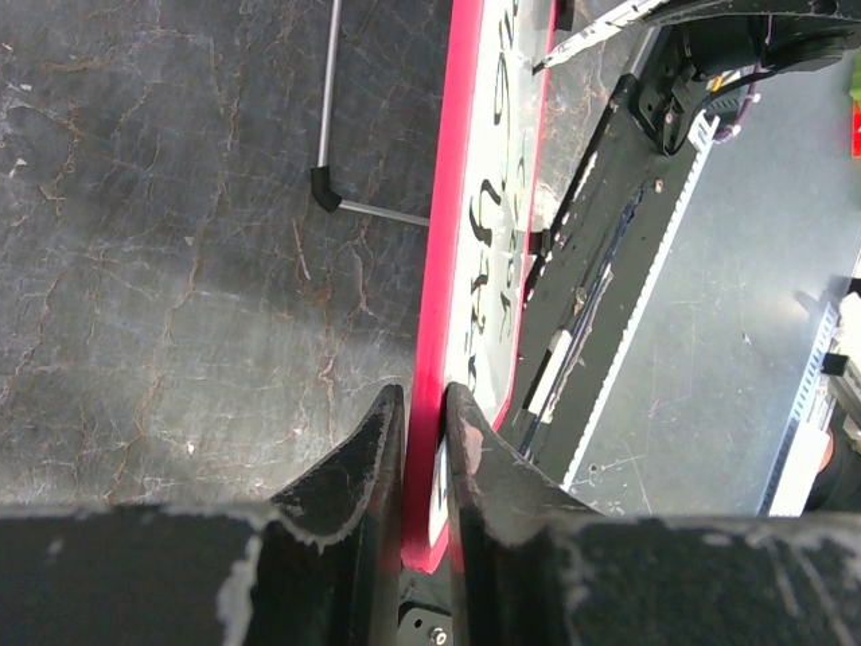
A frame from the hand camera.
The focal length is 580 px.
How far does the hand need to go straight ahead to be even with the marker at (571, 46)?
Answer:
Approx. 20.1 cm.
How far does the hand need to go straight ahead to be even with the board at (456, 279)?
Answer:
Approx. 0.9 cm.
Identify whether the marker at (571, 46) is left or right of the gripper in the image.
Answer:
I'd say right.
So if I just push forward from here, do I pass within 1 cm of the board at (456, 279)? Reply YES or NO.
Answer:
NO
